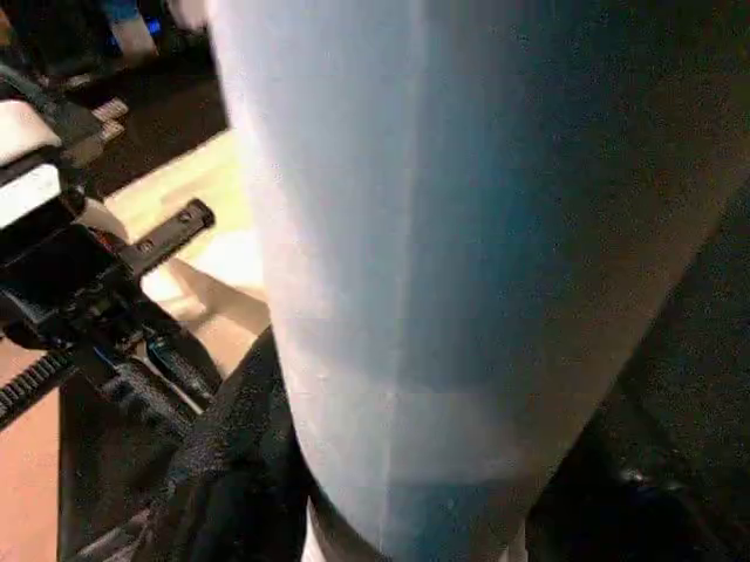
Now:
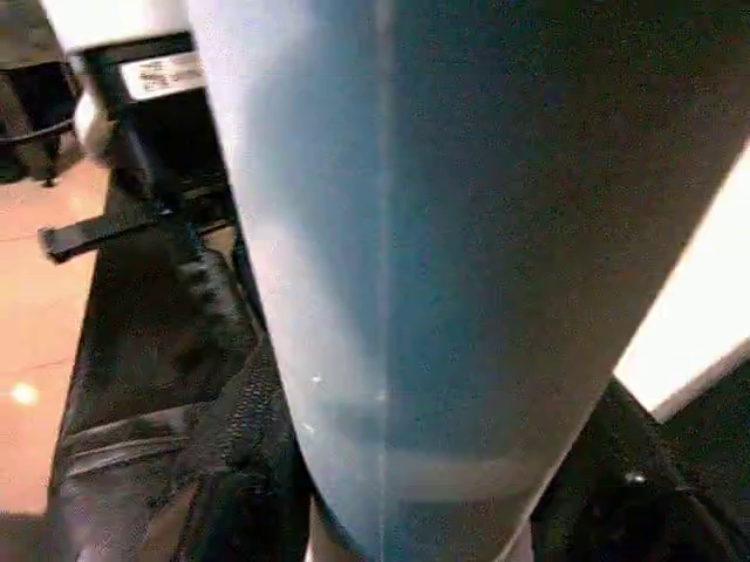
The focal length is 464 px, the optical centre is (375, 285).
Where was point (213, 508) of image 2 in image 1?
on the gripper
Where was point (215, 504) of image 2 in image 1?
on the gripper
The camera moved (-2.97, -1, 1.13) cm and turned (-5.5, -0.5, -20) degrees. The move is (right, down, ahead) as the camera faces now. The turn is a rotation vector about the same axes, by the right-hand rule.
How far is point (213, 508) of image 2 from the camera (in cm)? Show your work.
Same point in image 1: it moves with the camera, so can't triangulate
Estimated depth ~ 6.3 cm
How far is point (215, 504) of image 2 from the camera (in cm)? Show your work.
Same point in image 1: it moves with the camera, so can't triangulate
Estimated depth ~ 6.4 cm
